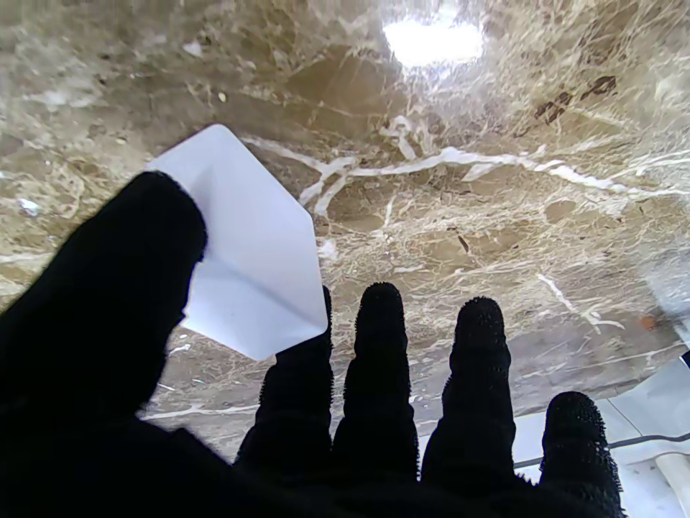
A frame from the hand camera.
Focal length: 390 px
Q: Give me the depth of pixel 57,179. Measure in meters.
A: 0.137 m.
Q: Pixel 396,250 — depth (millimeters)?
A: 202 mm.
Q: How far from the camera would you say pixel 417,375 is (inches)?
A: 13.8 in.
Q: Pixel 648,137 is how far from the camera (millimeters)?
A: 169 mm.
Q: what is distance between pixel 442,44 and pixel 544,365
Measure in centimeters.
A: 36.6 cm.
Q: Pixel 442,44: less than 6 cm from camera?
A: Nope.
